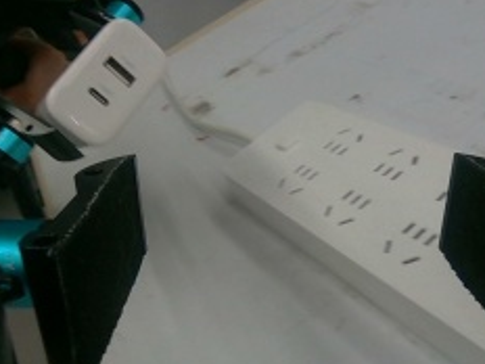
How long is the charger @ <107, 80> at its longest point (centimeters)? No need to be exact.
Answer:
~5 centimetres
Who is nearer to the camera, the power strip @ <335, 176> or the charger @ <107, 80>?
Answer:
the charger
